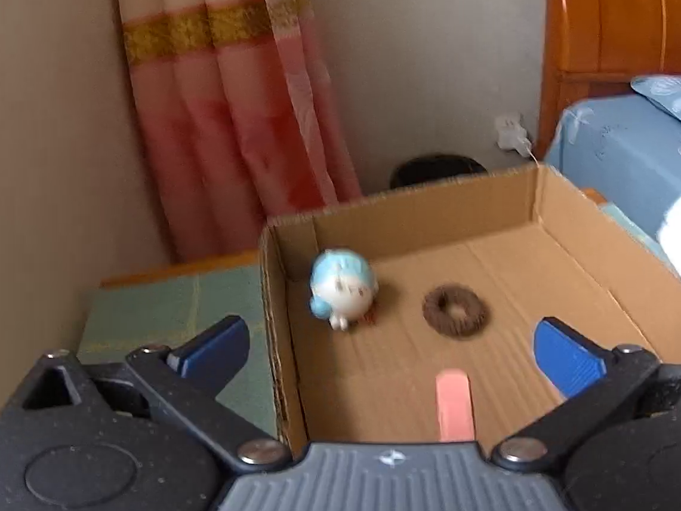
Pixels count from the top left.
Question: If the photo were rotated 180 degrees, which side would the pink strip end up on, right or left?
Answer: left

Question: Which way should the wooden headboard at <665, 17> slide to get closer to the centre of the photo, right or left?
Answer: left

